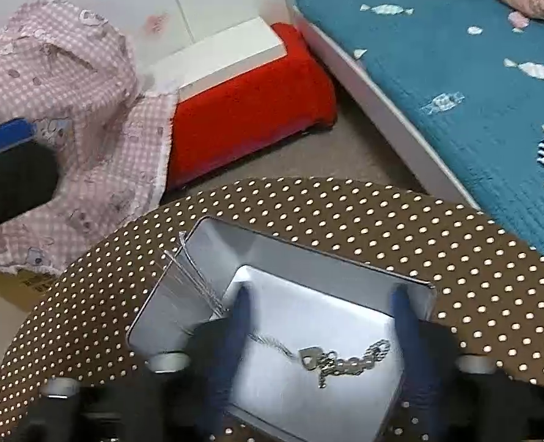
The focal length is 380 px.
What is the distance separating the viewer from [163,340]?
200 mm

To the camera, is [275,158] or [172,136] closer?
[172,136]

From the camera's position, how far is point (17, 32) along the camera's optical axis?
30.61 inches

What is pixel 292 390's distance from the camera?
21.6 cm

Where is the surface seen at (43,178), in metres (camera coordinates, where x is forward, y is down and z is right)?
(0.095, -0.011, -0.067)

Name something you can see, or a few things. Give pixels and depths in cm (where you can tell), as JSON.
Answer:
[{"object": "silver chain bracelet", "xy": [338, 365]}, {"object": "open silver tin", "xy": [205, 253], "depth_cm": 23.7}, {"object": "pink checked cloth", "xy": [34, 118]}, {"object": "red storage stool", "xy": [248, 100], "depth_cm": 114.8}, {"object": "round brown polka-dot table", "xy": [505, 290], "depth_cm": 20.6}]

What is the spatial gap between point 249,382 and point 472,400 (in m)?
0.183

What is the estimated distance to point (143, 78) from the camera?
3.709 ft

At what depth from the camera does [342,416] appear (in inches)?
7.73

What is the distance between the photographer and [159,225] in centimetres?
33.6

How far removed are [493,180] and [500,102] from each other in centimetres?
21.9

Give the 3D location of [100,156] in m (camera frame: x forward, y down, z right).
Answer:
(1.024, -0.182, -0.511)

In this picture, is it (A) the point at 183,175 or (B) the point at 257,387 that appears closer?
(B) the point at 257,387

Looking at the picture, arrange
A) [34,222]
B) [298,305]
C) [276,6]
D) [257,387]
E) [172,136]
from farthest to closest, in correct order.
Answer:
[276,6] → [172,136] → [34,222] → [298,305] → [257,387]

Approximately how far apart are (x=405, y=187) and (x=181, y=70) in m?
0.833

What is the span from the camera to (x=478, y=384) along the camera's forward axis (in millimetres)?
67

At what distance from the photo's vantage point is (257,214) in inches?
12.07

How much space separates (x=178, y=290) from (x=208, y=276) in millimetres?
27
